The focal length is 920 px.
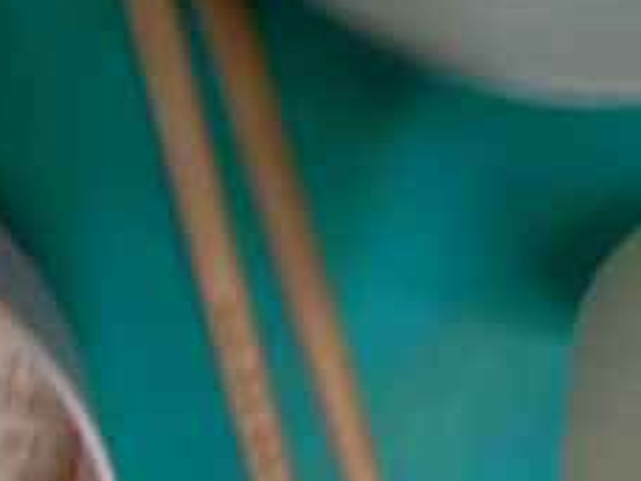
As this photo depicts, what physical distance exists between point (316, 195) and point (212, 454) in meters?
0.054

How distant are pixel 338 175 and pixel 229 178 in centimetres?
1.8

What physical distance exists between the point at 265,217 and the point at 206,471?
0.053 meters

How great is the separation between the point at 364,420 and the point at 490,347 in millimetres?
28

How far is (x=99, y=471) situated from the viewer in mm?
125

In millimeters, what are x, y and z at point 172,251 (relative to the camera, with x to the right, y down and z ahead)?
(-24, 2, 165)

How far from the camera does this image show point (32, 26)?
0.499ft

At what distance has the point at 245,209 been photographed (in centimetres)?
16.0

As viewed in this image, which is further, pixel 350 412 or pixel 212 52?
pixel 350 412

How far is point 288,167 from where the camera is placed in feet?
0.520

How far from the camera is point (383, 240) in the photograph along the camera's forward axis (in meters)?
0.168

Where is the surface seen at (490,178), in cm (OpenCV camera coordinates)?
(3.1, -1.1, 16.5)

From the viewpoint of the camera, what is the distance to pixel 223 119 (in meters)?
0.154

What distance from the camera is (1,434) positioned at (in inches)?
6.16

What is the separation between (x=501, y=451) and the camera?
185mm

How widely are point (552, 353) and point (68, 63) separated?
0.324 ft

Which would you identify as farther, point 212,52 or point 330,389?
point 330,389

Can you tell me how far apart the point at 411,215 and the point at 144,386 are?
56mm

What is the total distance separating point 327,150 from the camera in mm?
161

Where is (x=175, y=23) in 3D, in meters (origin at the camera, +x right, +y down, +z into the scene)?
(-0.020, -0.032, 0.149)
